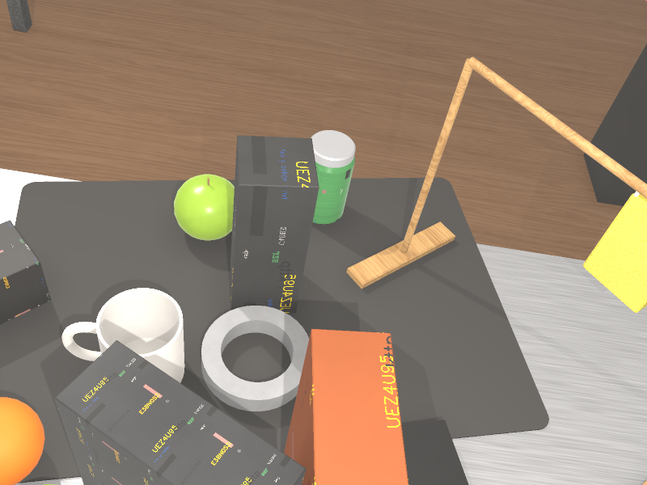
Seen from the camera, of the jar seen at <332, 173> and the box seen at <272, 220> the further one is the jar.
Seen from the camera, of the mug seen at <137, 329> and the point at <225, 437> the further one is the mug seen at <137, 329>.
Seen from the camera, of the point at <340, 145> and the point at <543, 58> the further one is the point at <543, 58>.
